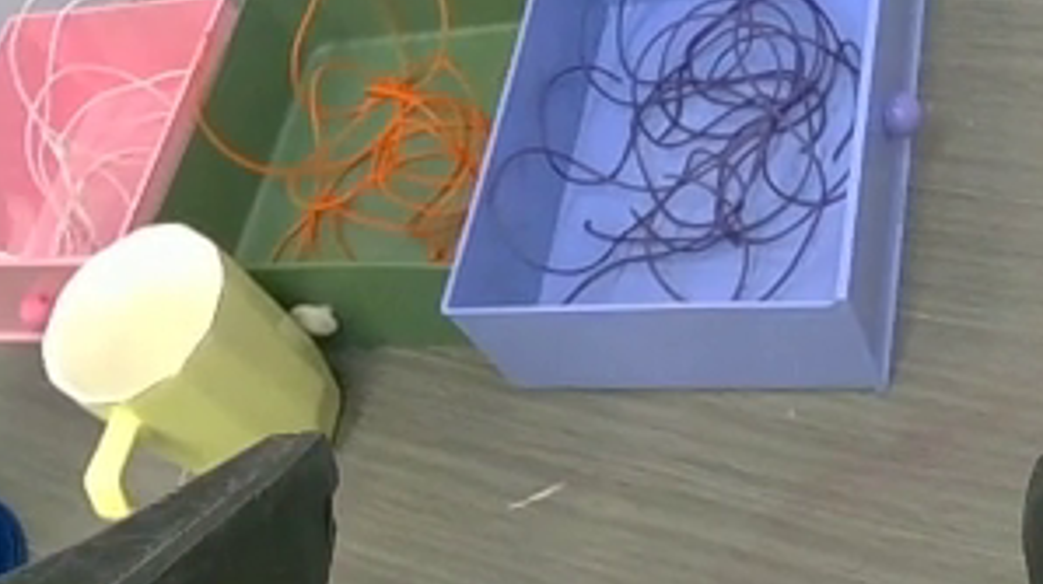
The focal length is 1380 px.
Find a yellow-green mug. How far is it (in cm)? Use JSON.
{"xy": [169, 340], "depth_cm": 53.9}
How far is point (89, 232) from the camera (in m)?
0.737
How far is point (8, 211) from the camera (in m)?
0.747
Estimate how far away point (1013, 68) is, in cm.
60.6
